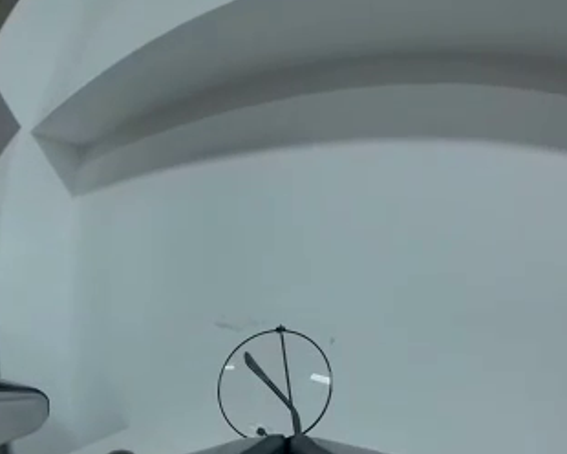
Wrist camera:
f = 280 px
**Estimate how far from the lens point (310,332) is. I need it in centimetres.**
The depth is 32.4 cm.

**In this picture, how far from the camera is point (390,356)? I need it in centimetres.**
Roughly 27.8 cm from the viewpoint.

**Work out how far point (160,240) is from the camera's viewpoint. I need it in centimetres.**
The depth is 46.1 cm.

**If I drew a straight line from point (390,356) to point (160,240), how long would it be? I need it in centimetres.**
Straight line: 40.3 cm.

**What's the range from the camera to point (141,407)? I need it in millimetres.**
It's 439 mm away.

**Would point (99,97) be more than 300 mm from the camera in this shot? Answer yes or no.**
Yes

